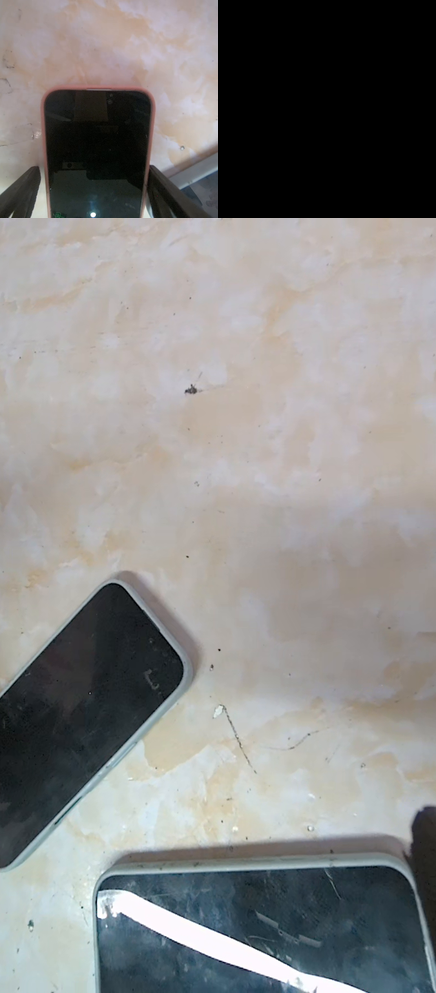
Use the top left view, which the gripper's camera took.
In the wrist view, the vertical jog that puts the tool tip in line with the pink phone case at (42, 121) is 1.6 in up.
Measured along the approach axis, the fingertips are short of the pink phone case at (42, 121) by 0.3 in.
The side-to-side move that centers the gripper on the pink phone case at (42, 121) is 1.3 in to the left.
